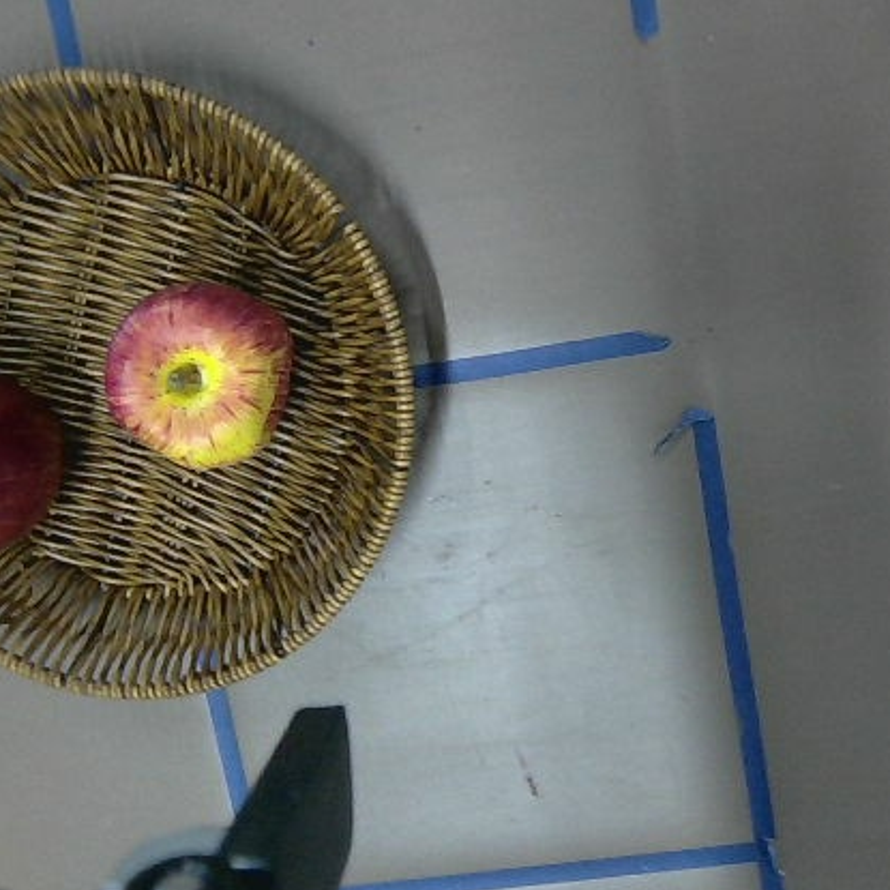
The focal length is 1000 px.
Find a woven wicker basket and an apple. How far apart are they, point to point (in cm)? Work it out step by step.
Woven wicker basket: at (41, 200), depth: about 41.6 cm
Apple: at (198, 357), depth: about 36.6 cm
Offset across the image: about 10.8 cm
Depth offset = 41.6 - 36.6 = 5.0 cm
Total distance = sqrt(offset across the image^2 + depth offset^2) = sqrt(10.8^2 + 5.0^2) = 11.9 cm
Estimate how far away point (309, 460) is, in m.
0.432
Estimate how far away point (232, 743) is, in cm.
46.6
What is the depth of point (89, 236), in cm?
41.8
